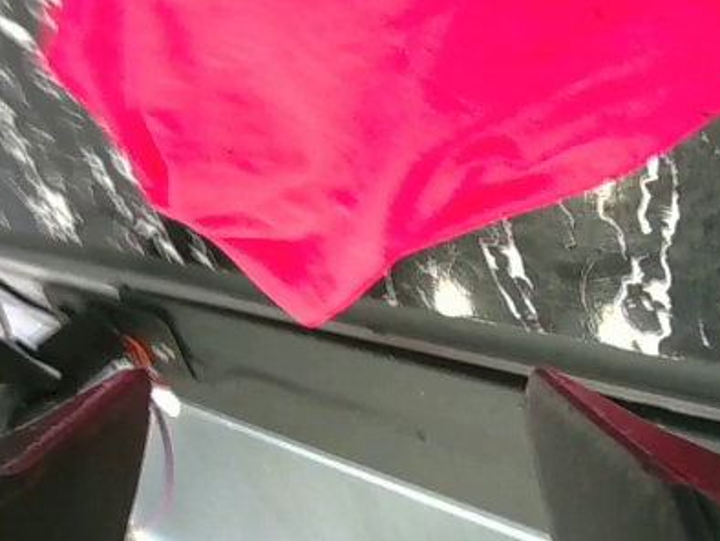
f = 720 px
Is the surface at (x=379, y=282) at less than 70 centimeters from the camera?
yes
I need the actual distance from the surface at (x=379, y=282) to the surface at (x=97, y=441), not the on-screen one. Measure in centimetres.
29.4 centimeters
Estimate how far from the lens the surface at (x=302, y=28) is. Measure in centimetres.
28.5 centimeters
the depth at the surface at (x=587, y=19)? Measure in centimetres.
22.7 centimeters
